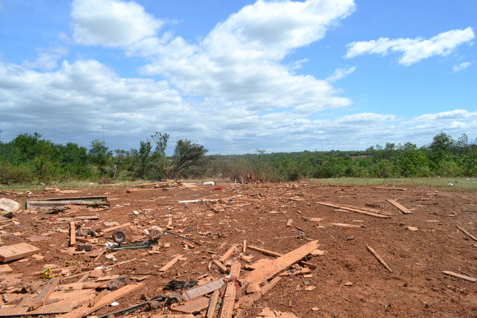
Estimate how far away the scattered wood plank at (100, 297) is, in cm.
349.0
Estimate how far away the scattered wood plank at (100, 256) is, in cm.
524.0
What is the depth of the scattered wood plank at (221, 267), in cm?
444.3
